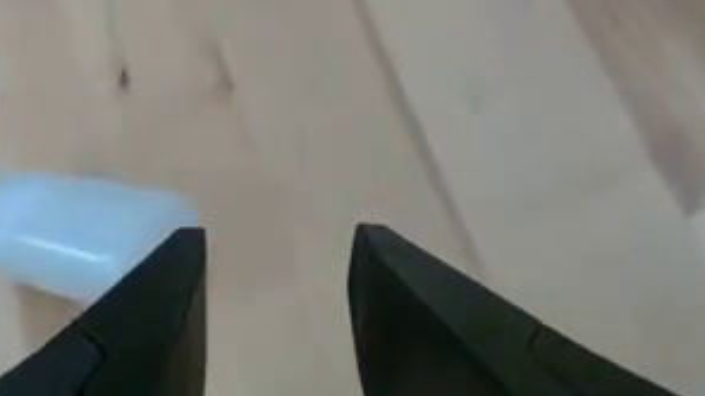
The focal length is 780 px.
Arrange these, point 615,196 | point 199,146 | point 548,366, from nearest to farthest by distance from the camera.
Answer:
point 548,366 < point 615,196 < point 199,146

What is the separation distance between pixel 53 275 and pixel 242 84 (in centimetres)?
7.5

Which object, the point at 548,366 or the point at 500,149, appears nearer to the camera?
the point at 548,366

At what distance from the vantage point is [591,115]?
19.1cm

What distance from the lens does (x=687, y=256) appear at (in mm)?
180

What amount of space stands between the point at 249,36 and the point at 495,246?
90mm

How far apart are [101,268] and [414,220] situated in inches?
3.11

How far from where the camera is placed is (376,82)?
20.8 cm

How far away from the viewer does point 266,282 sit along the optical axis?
0.678 ft

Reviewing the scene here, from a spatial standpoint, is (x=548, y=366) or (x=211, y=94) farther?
(x=211, y=94)

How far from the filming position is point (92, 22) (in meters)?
0.239

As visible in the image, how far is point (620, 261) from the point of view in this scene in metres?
0.184

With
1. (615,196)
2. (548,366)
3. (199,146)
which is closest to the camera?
(548,366)

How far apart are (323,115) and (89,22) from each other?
0.090m

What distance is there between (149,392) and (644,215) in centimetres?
14.6

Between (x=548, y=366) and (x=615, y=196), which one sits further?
(x=615, y=196)

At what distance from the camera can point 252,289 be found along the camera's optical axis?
0.208 metres

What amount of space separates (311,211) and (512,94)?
58mm

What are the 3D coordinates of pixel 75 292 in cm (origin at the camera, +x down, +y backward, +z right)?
(2.5, -19.8, -7.3)

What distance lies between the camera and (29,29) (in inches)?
9.75

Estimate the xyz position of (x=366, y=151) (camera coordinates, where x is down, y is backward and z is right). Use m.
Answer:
(-0.012, -0.205, 0.003)

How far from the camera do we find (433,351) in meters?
0.079

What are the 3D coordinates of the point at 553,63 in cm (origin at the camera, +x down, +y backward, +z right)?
(-3.3, -19.5, 4.7)
